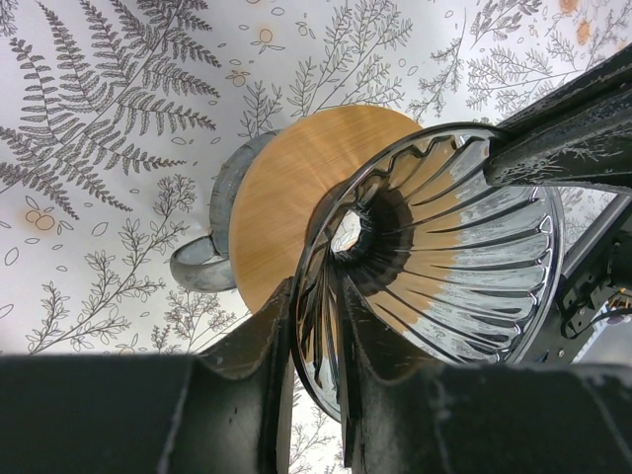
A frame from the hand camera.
- Do you think the dripper @ column 465, row 256 or the spot at pixel column 299, row 411 is closer to the camera?
A. the spot at pixel column 299, row 411
B. the dripper @ column 465, row 256
- B
- Quick one: the spot at pixel column 194, row 27 nearer the lens than the spot at pixel column 482, row 238?
A. Yes
B. No
- B
- In this picture, how far from the camera is the spot at pixel column 483, row 256?
A. 16.5cm
B. 30.1cm
- A
- Which is further off, the spot at pixel column 238, row 284 or the spot at pixel column 367, row 328?
A. the spot at pixel column 367, row 328
B. the spot at pixel column 238, row 284
- B
- In this photo, does the spot at pixel column 441, row 345 lie less than 30cm from the point the shot was taken from?
A. Yes
B. No
- A
- how far is the spot at pixel column 238, row 284 from the dripper @ column 465, row 256 in real life
A. 40.7cm
B. 20.1cm
C. 9.9cm
- C
- Any idea how far the spot at pixel column 483, row 256 is from the spot at pixel column 299, row 411?
A. 12.1cm
B. 70.7cm
C. 39.3cm
D. 21.8cm
- D
